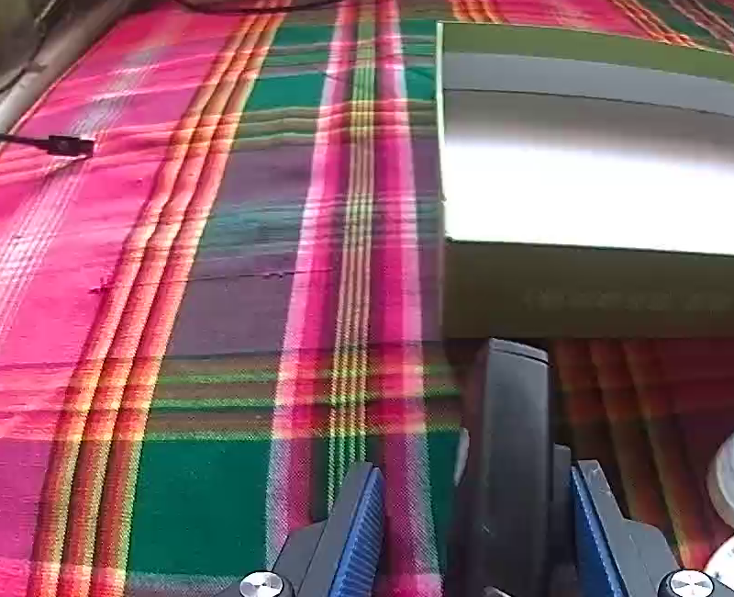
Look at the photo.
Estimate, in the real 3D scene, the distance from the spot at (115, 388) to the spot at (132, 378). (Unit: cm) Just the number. 0.6
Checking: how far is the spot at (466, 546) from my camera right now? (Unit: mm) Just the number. 96
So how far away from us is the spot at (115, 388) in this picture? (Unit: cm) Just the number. 15.2
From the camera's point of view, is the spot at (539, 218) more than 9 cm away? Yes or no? yes
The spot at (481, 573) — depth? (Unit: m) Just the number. 0.091
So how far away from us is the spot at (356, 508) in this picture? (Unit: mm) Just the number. 102
